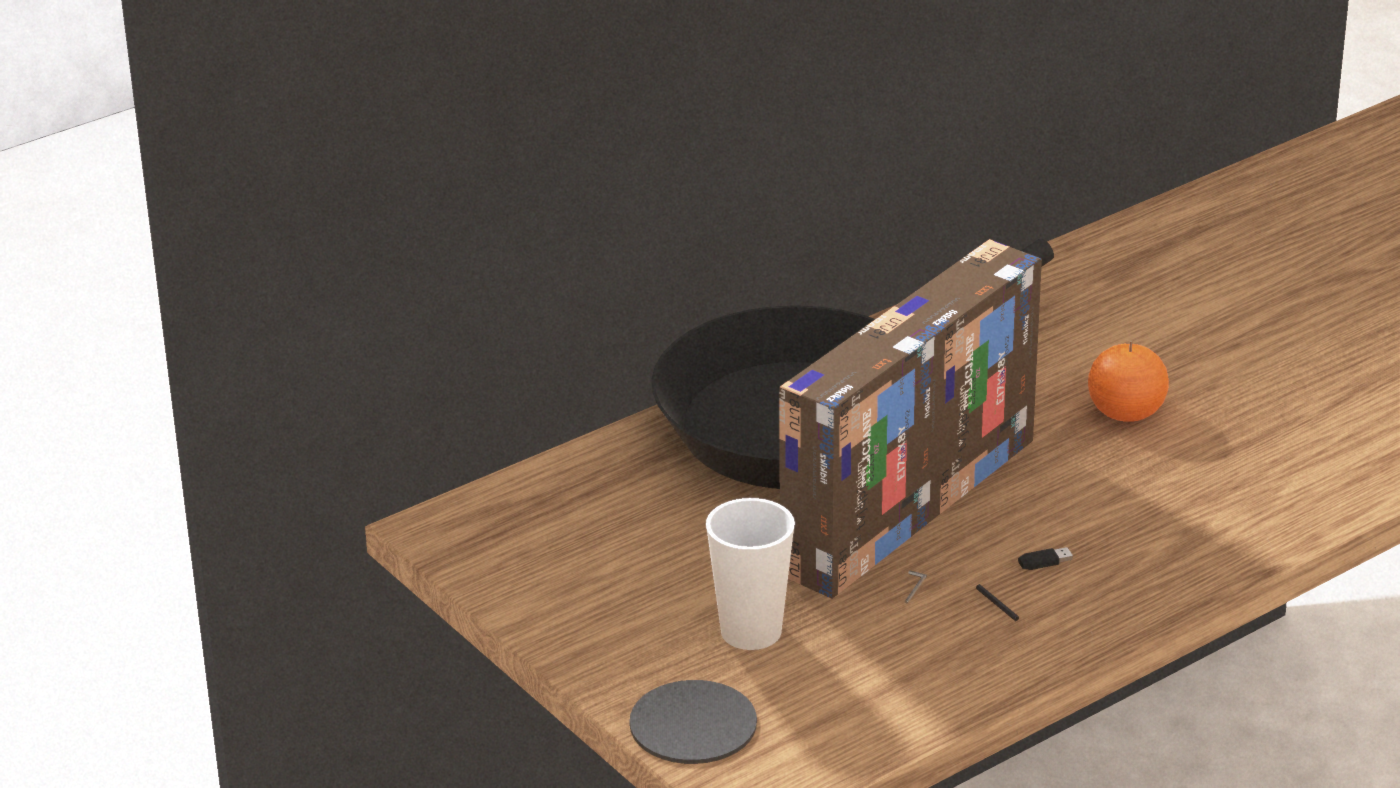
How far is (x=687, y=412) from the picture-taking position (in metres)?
2.737

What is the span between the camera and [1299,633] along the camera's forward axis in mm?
4002

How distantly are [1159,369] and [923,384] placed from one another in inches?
10.80

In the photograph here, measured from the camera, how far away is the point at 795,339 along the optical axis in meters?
2.801

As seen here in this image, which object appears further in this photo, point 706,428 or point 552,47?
point 552,47

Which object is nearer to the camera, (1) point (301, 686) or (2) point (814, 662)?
(2) point (814, 662)

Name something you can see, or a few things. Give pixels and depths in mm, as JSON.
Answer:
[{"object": "box", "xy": [909, 415], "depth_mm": 2517}, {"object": "coaster", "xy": [693, 721], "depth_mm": 2388}]

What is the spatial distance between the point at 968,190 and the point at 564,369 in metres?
0.507

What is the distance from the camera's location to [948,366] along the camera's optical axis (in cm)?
254.0

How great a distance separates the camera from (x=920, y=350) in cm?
249.6

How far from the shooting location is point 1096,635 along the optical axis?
2.474 meters

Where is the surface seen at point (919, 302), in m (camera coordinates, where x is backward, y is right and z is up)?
(-2.548, 0.173, 0.072)

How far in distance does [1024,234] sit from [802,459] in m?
1.003

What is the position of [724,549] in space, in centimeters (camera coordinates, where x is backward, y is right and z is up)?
(-241.1, 1.8, -11.6)

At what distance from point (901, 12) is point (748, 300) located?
0.320 m

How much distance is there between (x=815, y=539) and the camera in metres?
2.499

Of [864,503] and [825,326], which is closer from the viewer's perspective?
[864,503]

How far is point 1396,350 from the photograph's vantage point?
2810 mm
